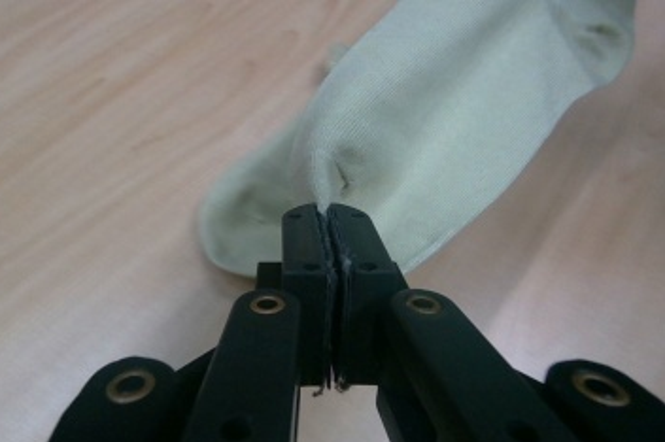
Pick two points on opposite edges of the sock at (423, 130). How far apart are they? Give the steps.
Actual span ≈ 5.9 cm
Opposite edges: (346, 55), (493, 199)
Apparent span = sqrt((493 - 346)^2 + (199 - 55)^2) = 206 px
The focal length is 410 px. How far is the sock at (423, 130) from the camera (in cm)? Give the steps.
Depth = focal length * actual span / apparent span = 410 * 5.9 / 206 = 11.7 cm
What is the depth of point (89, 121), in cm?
24.4
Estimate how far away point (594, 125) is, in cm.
25.2
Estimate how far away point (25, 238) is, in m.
0.207
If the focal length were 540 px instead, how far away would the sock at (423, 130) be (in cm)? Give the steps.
Depth = focal length * actual span / apparent span = 540 * 5.9 / 206 = 15.5 cm
